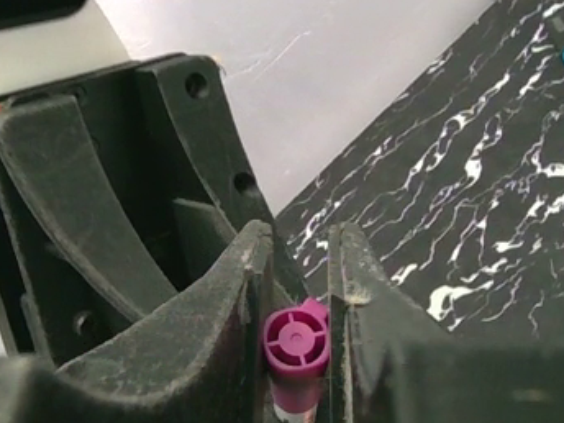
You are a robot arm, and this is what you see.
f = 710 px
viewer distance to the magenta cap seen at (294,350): 12.2 centimeters
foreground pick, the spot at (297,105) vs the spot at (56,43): the spot at (56,43)
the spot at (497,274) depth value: 49.9 centimeters
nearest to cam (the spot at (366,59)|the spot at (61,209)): the spot at (61,209)
